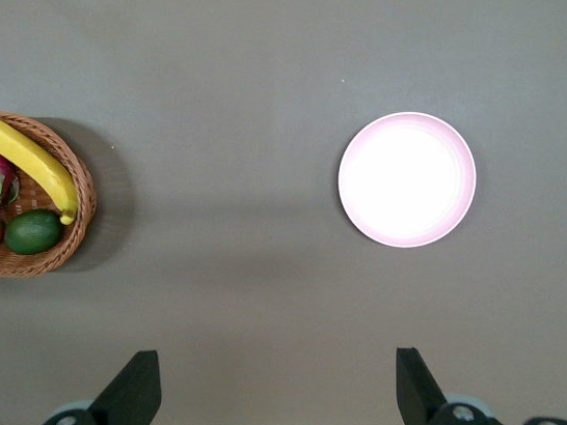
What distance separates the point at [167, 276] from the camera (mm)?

Around 666 millimetres.

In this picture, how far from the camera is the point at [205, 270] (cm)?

65.6 centimetres, roughly.

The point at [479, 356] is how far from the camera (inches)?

About 24.3 inches from the camera.

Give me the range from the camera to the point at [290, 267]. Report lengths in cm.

Roughly 63.7 centimetres from the viewpoint.

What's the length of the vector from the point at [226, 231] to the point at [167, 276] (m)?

0.126 metres

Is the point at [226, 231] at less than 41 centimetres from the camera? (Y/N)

N

